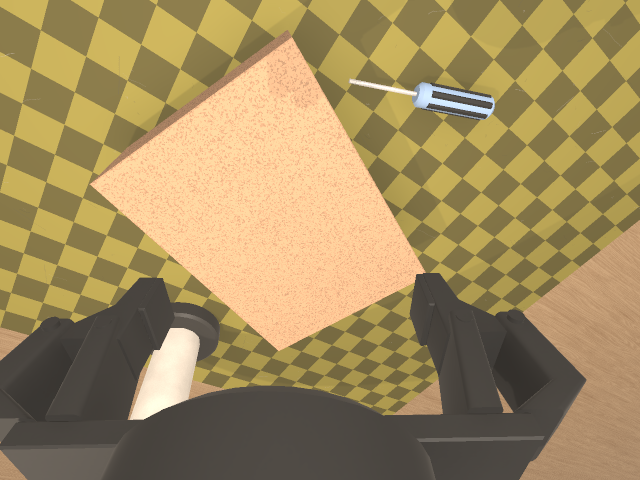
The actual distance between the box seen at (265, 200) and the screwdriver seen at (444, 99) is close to 0.172 m.
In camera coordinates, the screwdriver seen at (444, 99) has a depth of 0.292 m.
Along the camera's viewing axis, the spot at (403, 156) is 0.339 m out.
